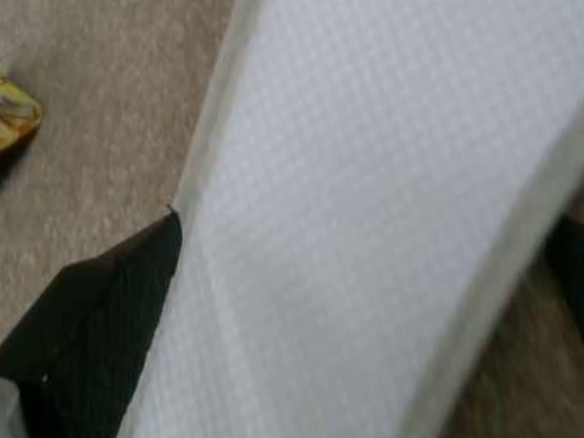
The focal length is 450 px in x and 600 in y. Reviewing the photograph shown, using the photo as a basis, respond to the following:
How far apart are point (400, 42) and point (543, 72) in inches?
1.55

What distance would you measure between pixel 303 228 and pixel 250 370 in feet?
0.113

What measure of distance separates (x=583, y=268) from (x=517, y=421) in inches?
1.27

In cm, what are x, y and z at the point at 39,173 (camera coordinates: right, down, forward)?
(-15.5, -2.1, 28.4)

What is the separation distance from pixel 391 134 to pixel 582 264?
0.054 meters

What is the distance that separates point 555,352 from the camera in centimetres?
10.4

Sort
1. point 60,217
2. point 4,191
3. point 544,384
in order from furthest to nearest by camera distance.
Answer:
point 4,191 → point 60,217 → point 544,384

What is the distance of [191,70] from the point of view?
0.751 ft

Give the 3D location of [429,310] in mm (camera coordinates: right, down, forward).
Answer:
(35, 17, 110)

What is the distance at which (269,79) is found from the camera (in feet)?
0.472

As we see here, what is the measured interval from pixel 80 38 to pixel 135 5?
53 mm

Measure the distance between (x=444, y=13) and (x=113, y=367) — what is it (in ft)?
0.358

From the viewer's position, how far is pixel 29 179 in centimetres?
29.0

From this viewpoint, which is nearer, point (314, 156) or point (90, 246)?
point (314, 156)

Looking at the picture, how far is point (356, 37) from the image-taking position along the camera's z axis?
0.133 meters

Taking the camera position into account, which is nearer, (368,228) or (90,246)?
(368,228)

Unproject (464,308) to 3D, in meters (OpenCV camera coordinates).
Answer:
(0.043, 0.017, 0.108)

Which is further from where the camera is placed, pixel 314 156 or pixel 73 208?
pixel 73 208

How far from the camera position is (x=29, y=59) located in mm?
351

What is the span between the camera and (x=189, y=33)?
0.241m

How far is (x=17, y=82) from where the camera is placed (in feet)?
1.143

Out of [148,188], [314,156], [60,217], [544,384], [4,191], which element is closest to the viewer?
[544,384]

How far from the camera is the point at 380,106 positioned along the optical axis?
127 mm
